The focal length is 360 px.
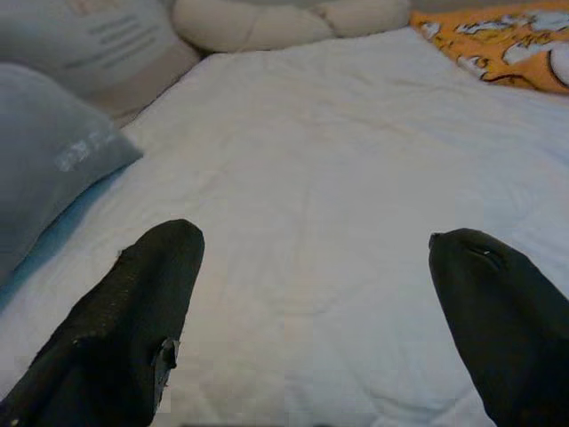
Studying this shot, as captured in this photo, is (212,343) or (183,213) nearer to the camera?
(212,343)

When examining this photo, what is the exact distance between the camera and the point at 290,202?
1.553 feet

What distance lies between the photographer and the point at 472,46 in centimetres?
85.9

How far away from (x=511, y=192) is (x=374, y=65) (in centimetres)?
55.8

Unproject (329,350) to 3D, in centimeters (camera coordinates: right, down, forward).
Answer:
(3.4, 11.4, 31.2)

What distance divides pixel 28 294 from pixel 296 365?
1.034 ft

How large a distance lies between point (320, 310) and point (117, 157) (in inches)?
17.38

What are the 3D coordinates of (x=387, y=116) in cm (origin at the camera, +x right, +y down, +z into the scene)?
(17.3, -17.5, 64.6)

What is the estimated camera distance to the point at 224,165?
0.58m

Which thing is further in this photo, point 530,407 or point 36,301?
point 36,301

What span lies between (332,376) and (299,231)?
168 millimetres

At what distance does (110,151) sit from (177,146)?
0.12 metres

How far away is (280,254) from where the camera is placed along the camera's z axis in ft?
1.30

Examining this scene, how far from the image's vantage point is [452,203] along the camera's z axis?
43.0 cm

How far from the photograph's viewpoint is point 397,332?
0.31 metres

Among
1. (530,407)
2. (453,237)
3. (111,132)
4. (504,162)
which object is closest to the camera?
(530,407)

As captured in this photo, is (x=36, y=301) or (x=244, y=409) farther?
(x=36, y=301)

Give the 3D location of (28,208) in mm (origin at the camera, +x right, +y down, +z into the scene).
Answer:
(-314, -9, 443)

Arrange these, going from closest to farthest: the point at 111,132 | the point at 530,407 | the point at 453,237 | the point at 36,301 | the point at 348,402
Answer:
the point at 530,407 → the point at 453,237 → the point at 348,402 → the point at 36,301 → the point at 111,132

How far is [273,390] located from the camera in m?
0.30

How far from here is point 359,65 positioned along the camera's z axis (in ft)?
2.93

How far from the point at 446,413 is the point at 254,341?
6.36 inches

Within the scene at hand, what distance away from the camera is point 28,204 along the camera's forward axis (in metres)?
0.44
